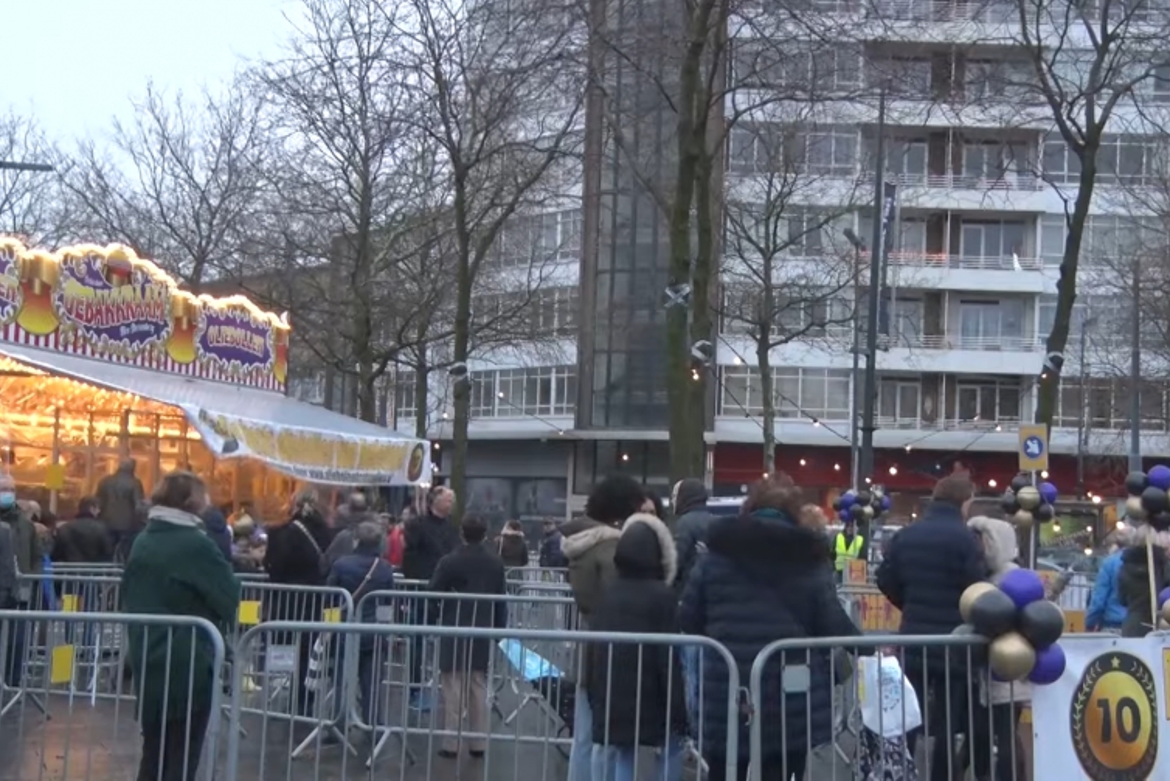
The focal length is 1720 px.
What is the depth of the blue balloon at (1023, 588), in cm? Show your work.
Edge pixels: (1001, 591), (1038, 575)
Physical span ≈ 17.5 cm
Apparent span = sqrt((1038 - 1001)^2 + (591 - 575)^2) = 40 px
Distance from the camera = focal length * physical span / apparent span = 1720 * 17.5 / 40 = 752.5 cm
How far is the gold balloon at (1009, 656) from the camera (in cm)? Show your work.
Edge pixels: (1012, 631), (1012, 681)
Physical span ≈ 20.8 cm
Apparent span = 681 - 631 = 50 px
Distance from the camera = focal length * physical span / apparent span = 1720 * 20.8 / 50 = 715.5 cm
